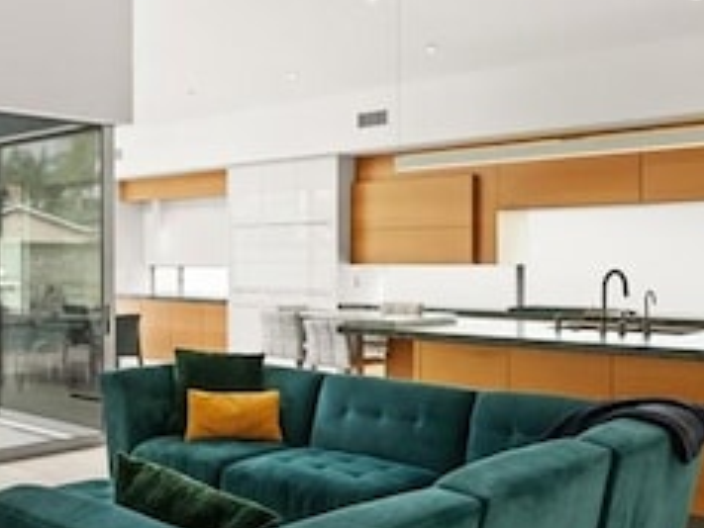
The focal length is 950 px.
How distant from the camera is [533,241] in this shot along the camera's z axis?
29.8 feet

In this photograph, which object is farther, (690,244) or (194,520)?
(690,244)

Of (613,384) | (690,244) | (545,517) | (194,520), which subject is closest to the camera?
(194,520)

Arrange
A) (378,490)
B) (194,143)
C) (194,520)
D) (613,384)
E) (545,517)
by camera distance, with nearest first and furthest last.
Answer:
(194,520) < (545,517) < (378,490) < (613,384) < (194,143)

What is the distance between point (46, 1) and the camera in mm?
5956

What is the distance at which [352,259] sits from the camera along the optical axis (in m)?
9.63

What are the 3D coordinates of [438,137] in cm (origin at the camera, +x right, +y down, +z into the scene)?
(71, -112, 867)

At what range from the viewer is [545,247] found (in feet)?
29.6

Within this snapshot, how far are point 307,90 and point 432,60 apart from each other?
5.12 ft

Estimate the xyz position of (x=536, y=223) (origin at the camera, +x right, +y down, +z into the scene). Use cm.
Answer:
(161, -37, 908)

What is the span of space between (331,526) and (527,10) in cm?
576

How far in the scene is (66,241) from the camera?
6639 mm

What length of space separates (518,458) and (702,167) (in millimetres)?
5374

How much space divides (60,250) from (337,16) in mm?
2883

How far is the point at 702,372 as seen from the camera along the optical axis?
4947mm

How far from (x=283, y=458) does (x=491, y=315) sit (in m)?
4.83

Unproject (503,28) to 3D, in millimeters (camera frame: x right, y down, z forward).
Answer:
(1102, -1800, 7537)

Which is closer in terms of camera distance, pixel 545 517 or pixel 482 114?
pixel 545 517

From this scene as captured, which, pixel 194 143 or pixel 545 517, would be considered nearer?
pixel 545 517

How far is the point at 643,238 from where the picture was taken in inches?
336

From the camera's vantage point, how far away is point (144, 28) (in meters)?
8.19

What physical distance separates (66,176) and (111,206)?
42cm

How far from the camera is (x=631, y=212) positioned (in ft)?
28.1
